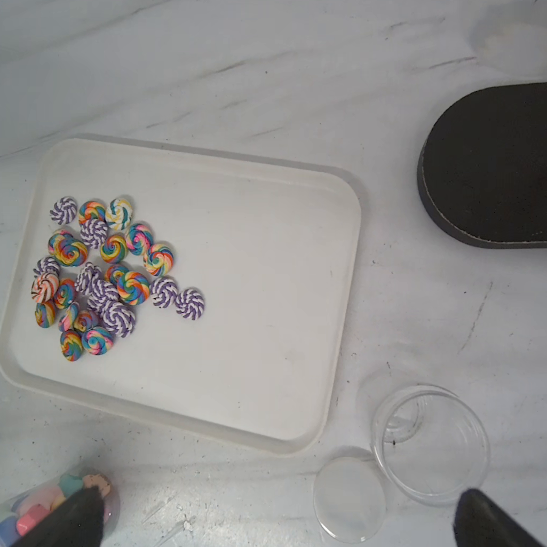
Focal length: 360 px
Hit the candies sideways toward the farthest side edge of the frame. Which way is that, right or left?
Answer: Right.
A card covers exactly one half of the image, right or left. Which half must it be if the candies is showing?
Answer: Right.
